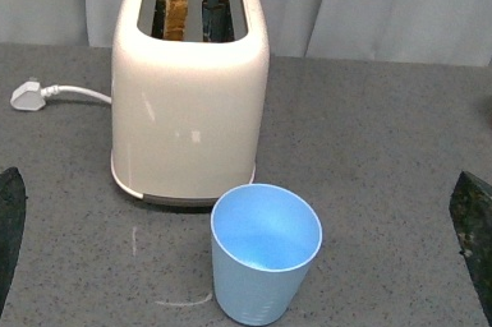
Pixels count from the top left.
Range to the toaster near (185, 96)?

391 mm

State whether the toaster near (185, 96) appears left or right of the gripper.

left

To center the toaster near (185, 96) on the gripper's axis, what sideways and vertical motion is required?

11 mm to the left; 130 mm down

